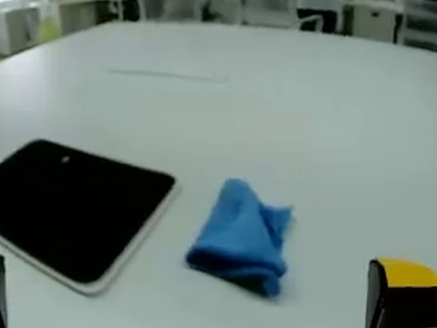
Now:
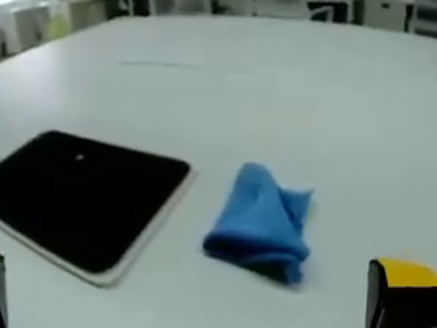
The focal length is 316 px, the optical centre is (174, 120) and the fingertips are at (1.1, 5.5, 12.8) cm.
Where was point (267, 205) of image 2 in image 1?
[247, 221]
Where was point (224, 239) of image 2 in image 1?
[206, 253]
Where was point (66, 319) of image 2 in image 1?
[57, 327]
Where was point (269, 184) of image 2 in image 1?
[250, 200]
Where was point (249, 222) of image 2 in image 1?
[230, 238]
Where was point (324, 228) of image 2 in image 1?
[304, 243]
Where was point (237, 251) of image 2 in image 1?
[218, 265]
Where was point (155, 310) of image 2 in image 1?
[142, 320]
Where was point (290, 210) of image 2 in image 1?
[270, 226]
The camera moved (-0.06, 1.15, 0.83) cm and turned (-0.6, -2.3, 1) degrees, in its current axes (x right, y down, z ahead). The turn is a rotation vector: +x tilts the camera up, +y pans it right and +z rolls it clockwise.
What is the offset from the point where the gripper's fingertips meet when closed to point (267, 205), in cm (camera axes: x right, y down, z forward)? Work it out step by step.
Same point in image 1: (247, 221)
Lens distortion: small
With the camera's turn undone = (247, 221) rotated by (0.6, 2.3, -1) degrees = (262, 217)
Shift in y = 217 - 205 = 12 px
Pixels from centre = 217 - 120 = 97 px
Depth = (focal length * move down - pixels from centre * move ahead) / shift = (316 * 1.15 - 97 * 0.83) / 12 = (363.4 - 80.51) / 12 = 282.89 / 12 = 23.6 cm
Right of the camera ~ 7.3 cm
Down from the camera ~ 6.7 cm
Offset = (right, down, depth) - fingertips = (7.3, 6.7, 23.6) - (1.1, 5.5, 12.8) = (6.2, 1.2, 10.8) cm
If I closed now, would that point be between the fingertips? no
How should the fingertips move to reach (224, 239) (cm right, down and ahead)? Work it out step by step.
Same point in image 1: (206, 253)
Lens distortion: too large to triangulate
Depth ~ 21.7 cm
Right of the camera ~ 3.6 cm
Down from the camera ~ 8.6 cm
Offset = (right, down, depth) - fingertips = (3.6, 8.6, 21.7) - (1.1, 5.5, 12.8) = (2.5, 3.1, 8.9) cm
If I closed now, would that point be between the fingertips? no
